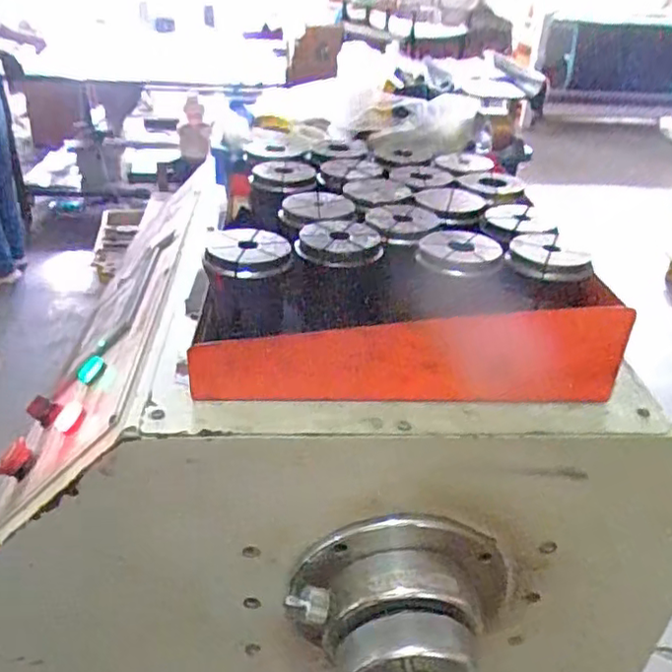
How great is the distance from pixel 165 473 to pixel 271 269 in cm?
17.9

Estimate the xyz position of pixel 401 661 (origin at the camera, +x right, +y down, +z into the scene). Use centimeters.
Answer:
(4.9, 24.2, 47.4)

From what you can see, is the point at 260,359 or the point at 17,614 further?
the point at 17,614

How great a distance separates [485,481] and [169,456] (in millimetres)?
249

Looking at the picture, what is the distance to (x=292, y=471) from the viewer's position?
49.9 cm

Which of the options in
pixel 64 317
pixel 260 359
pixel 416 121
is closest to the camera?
pixel 260 359

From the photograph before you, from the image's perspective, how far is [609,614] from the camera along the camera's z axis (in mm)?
622

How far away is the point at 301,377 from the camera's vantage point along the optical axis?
0.50 meters

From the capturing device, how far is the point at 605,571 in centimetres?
58.3

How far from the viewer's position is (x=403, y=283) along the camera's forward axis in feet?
1.73

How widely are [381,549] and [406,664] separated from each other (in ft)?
0.30

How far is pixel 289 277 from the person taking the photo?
0.51 m

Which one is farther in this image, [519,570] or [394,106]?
[394,106]

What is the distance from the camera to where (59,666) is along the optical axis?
0.62 metres

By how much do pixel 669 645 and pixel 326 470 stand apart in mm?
1451

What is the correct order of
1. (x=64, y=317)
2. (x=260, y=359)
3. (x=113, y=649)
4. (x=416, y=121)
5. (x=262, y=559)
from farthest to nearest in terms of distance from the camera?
(x=64, y=317)
(x=416, y=121)
(x=113, y=649)
(x=262, y=559)
(x=260, y=359)

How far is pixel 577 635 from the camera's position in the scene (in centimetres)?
63.4

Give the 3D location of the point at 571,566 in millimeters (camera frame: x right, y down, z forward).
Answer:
(211, 207, 573)

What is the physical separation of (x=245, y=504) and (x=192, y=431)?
0.08m

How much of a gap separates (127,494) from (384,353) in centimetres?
23.1

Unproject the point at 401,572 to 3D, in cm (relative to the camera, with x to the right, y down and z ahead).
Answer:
(5.3, 19.1, 51.5)

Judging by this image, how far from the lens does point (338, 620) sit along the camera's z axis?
0.51 meters
